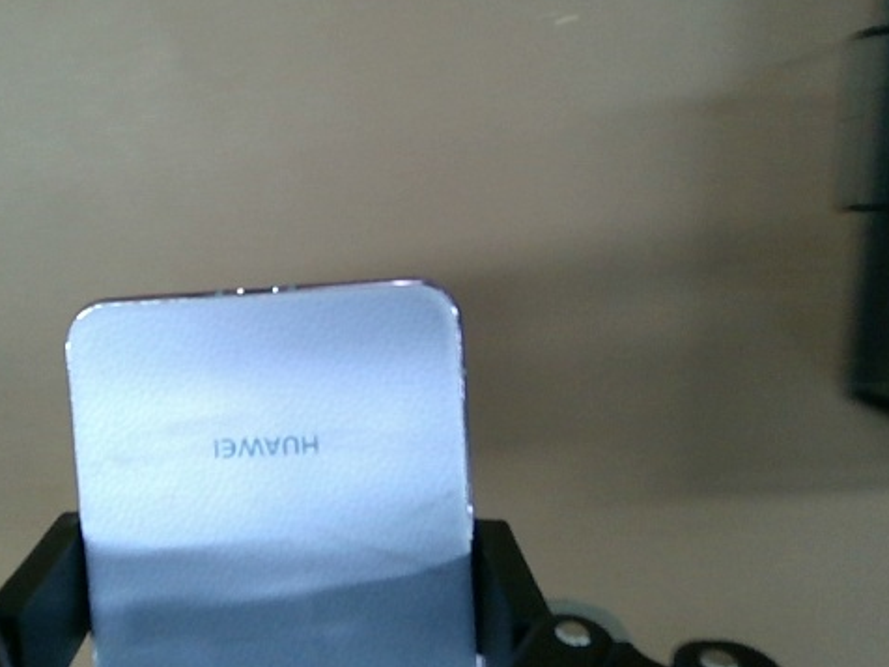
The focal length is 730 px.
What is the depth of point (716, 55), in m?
0.362
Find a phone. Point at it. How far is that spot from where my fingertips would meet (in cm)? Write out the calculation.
Where the fingertips would meet: pixel (291, 544), depth ≈ 16.4 cm
Phone: pixel (269, 438), depth ≈ 13.9 cm
Forward = object depth - fingertip depth = 13.9 - 16.4 = -2.5 cm
Right of the fingertips ≈ -0.2 cm
Down from the fingertips ≈ -3.0 cm
Total distance = sqrt(forward^2 + right^2 + down^2) = sqrt((-2.5)^2 + (-0.2)^2 + (-3.0)^2) = 3.9 cm
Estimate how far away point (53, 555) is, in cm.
13.3
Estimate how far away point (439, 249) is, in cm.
37.3
